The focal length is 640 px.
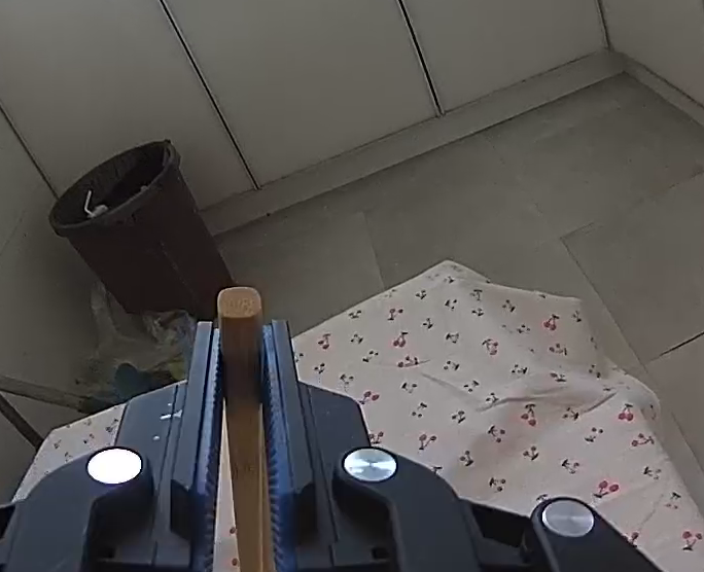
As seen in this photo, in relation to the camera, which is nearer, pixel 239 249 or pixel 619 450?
pixel 619 450

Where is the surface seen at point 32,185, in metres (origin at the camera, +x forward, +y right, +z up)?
(1.144, -0.636, 0.190)

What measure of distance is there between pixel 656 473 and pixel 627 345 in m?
0.433

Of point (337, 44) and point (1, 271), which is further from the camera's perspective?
point (337, 44)

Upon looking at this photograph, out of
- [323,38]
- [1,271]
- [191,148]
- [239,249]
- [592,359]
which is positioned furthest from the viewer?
[239,249]

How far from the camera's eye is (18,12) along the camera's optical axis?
3.218ft

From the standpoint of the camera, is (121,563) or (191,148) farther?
(191,148)

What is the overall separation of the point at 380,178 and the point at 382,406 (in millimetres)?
866

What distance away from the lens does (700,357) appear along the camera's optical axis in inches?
28.73

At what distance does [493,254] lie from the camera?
3.382ft

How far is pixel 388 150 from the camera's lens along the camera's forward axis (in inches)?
50.77

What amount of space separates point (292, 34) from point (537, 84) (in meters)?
0.527

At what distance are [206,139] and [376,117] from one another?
0.342 meters

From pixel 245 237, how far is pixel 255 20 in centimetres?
46.8

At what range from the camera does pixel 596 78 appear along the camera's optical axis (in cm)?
125.6

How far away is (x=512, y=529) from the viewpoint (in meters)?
0.081

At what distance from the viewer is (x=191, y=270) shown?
1.083 meters

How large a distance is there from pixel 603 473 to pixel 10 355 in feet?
2.919

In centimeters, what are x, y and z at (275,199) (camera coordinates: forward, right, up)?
(131.4, -16.0, 18.2)

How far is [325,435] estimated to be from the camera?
0.306 feet

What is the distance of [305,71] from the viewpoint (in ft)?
3.763

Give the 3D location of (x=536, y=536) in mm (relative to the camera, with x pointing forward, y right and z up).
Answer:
(73, 24, -32)

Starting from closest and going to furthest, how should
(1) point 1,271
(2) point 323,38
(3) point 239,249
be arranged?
1. (1) point 1,271
2. (2) point 323,38
3. (3) point 239,249
